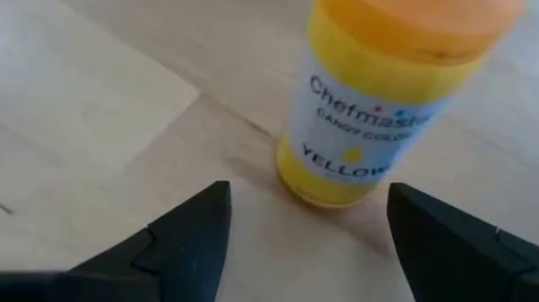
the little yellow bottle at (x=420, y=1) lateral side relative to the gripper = right
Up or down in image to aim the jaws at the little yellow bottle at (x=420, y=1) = up
